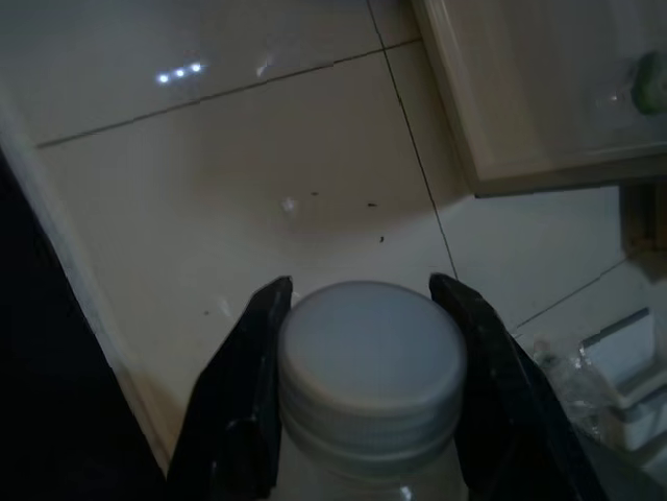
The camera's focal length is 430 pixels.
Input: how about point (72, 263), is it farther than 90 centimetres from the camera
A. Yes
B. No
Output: B
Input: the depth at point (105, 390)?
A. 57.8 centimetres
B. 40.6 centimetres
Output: A
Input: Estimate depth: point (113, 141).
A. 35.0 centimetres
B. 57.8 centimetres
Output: B
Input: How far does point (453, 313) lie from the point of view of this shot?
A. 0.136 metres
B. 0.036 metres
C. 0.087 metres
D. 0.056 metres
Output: C
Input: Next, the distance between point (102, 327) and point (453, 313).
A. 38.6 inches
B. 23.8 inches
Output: B
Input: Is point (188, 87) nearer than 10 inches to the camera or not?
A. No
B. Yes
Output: A
